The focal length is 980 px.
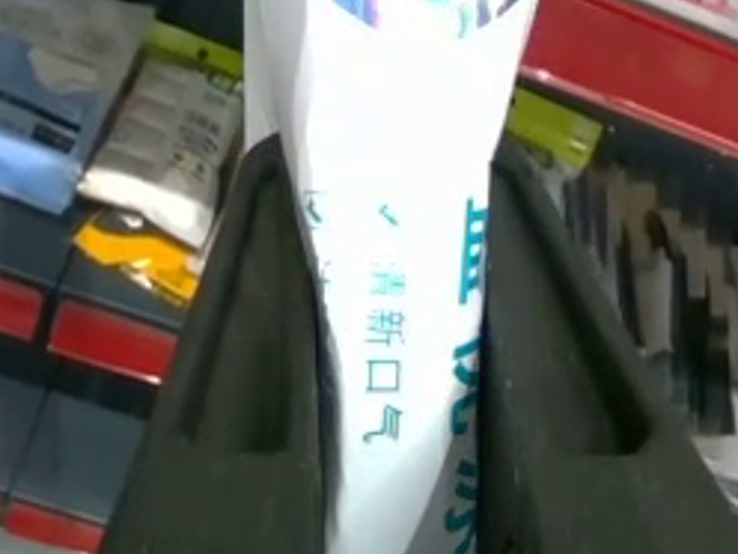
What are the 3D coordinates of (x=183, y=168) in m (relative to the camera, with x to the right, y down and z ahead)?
(-0.144, -0.083, 0.737)

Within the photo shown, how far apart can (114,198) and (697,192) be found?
519mm

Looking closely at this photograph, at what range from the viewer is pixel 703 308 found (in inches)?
33.39

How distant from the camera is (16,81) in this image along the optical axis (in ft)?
2.350

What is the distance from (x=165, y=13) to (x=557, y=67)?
550mm

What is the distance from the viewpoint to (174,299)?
73.3 cm

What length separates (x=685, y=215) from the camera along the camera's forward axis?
89.2 centimetres

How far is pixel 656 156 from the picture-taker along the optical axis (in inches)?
34.65

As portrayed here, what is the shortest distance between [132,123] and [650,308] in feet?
1.434

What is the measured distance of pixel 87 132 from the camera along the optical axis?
2.364 ft

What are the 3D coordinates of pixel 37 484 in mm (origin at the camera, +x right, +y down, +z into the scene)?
(-365, 225, 1069)

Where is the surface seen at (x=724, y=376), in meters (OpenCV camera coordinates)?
(0.283, 0.079, 0.825)

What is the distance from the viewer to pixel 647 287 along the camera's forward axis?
823 millimetres

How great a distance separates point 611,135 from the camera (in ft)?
2.837

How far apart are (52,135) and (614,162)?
1.564 feet

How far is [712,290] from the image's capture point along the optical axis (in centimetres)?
86.5
